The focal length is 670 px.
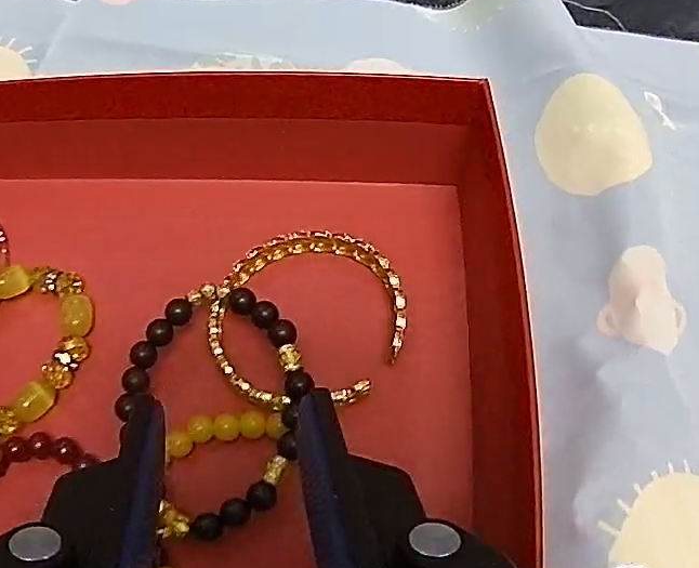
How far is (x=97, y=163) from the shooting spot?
21.6 cm

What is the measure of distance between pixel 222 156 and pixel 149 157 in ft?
0.082

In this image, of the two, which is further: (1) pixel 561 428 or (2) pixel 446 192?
(2) pixel 446 192

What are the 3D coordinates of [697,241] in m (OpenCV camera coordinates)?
(0.128, -0.014, 0.222)

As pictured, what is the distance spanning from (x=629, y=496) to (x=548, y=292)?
6.8cm

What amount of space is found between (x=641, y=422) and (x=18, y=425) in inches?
7.05

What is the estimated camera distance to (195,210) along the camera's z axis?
0.218 metres

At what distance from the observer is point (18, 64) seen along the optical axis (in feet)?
0.829

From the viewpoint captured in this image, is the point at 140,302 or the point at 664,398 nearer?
the point at 664,398

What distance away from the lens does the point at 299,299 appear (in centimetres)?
20.4

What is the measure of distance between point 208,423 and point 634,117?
17.4 centimetres

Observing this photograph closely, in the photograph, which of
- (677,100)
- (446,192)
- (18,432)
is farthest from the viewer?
(677,100)

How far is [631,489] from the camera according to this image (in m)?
0.165

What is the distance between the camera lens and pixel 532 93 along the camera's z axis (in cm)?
23.7

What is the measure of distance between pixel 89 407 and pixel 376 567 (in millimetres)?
132

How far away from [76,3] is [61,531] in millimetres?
268

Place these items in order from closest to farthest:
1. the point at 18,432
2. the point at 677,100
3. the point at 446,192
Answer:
the point at 18,432 < the point at 446,192 < the point at 677,100

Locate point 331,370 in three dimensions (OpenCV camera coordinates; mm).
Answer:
(-5, 25, 193)

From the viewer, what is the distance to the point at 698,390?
0.193 meters

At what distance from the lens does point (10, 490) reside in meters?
0.171

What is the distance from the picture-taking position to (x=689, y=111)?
254 millimetres

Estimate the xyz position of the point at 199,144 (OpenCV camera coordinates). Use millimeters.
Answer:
(-48, -45, 210)

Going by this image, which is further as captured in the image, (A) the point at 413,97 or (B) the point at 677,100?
(B) the point at 677,100
